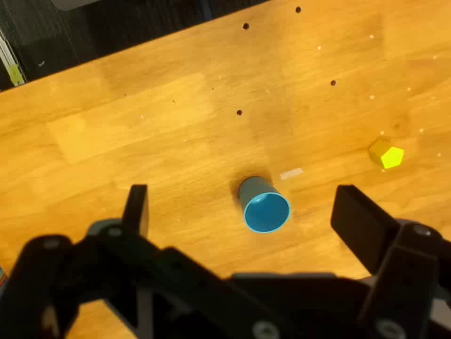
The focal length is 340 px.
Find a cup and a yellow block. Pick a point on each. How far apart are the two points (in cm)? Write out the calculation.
Cup: pixel (266, 212), depth ≈ 64.2 cm
Yellow block: pixel (391, 157), depth ≈ 62.1 cm
Difference across the image ≈ 24.2 cm
Depth difference = 64.2 - 62.1 = 2.1 cm
Straight-line distance = √(difference across the image² + depth difference²) = √(24.2² + 2.1²) = 24.3 cm
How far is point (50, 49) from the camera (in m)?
1.194
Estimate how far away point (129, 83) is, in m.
0.555
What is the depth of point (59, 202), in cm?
63.1
